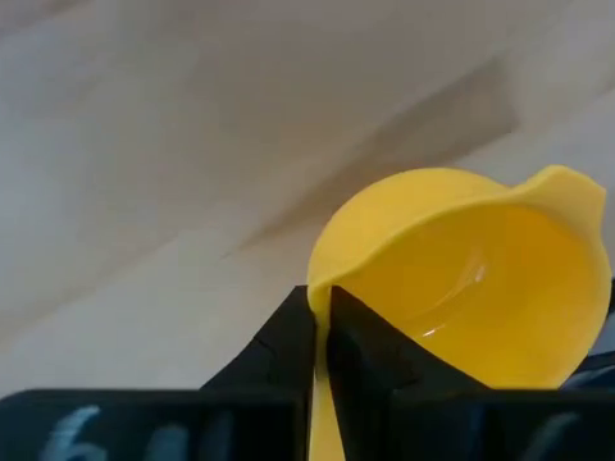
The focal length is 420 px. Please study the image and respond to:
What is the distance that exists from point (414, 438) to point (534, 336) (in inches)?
3.84

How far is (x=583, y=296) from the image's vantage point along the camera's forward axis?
0.122 meters

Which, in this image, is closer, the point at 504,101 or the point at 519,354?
the point at 519,354

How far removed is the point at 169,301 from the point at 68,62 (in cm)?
8.6

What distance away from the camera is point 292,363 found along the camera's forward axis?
65 mm

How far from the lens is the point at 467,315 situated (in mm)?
139

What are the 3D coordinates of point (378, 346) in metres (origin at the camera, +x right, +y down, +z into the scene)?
(0.012, 0.020, 0.072)

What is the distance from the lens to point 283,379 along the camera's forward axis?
6.0 cm

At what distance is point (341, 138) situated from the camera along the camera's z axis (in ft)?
0.484

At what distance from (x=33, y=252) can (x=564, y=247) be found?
0.538 ft

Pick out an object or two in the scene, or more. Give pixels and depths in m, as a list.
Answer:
- yellow measuring cup (473,288): 0.139 m

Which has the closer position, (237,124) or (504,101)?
(237,124)

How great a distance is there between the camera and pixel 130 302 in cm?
14.9

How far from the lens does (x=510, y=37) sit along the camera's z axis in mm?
150

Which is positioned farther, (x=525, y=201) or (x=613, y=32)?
(x=613, y=32)

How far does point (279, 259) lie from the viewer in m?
0.159

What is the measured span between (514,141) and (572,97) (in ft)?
0.090

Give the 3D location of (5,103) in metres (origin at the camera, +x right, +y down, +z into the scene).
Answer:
(-0.088, -0.037, 0.115)
